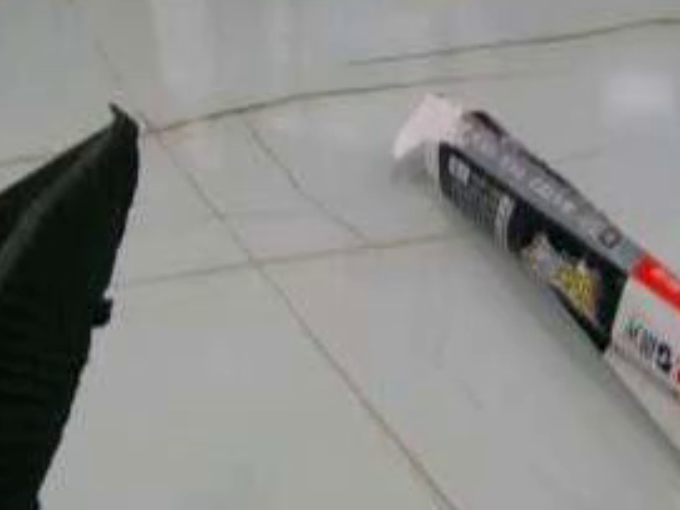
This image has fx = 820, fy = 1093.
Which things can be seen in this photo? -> A long printed wrapper, a black gripper finger and a glossy white surface with thin dark lines.
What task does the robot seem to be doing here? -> Picking up litter, it seems
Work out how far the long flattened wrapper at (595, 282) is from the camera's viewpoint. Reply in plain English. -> Looks like 28.3 cm.
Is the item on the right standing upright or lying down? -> It is lying down on its side.
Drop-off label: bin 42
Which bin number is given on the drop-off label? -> Bin 42
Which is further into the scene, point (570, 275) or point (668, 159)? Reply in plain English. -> Point (668, 159) is farther.
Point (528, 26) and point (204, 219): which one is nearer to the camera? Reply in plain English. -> Point (204, 219) is closest.
